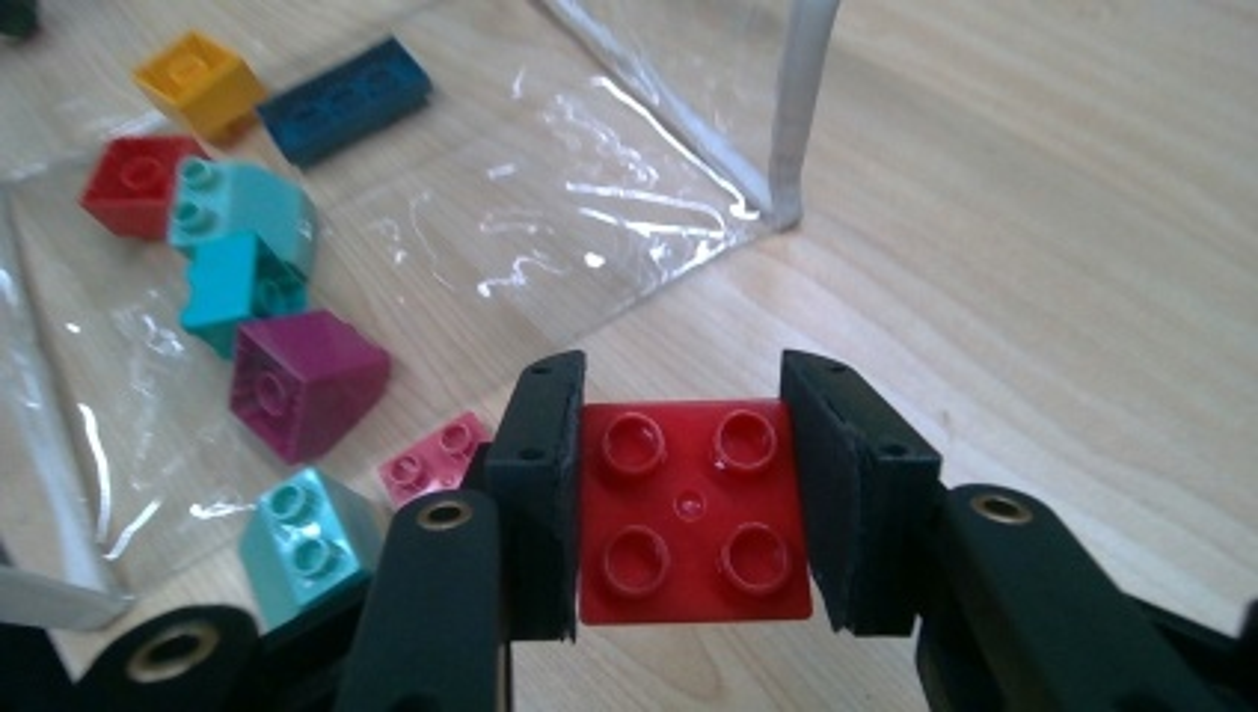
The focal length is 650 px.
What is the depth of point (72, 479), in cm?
19.5
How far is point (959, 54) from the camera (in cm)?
26.0
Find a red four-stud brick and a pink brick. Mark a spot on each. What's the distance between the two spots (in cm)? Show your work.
Red four-stud brick: pixel (692, 514), depth ≈ 9.1 cm
Pink brick: pixel (431, 455), depth ≈ 18.4 cm
Offset across the image ≈ 6.6 cm
Depth offset = 18.4 - 9.1 = 9.3 cm
Total distance = sqrt(offset across the image^2 + depth offset^2) = sqrt(6.6^2 + 9.3^2) = 11.4 cm
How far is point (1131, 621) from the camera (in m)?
0.05
